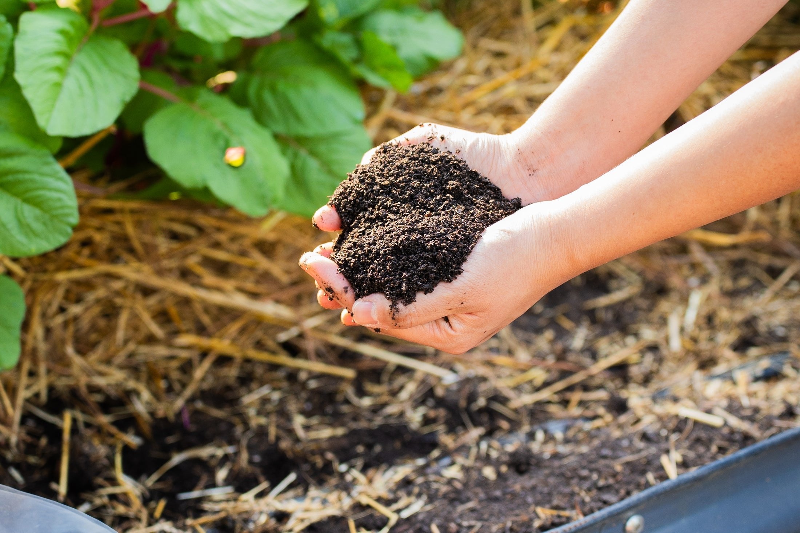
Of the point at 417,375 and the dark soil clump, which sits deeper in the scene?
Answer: It would be the point at 417,375.
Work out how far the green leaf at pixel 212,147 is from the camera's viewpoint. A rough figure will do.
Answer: Maybe 67 cm.
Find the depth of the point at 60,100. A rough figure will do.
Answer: 60 cm.
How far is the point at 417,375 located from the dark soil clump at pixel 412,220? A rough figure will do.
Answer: ~23 cm
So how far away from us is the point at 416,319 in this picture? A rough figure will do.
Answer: About 52 cm from the camera.
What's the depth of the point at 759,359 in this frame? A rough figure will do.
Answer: It's 76 cm away.
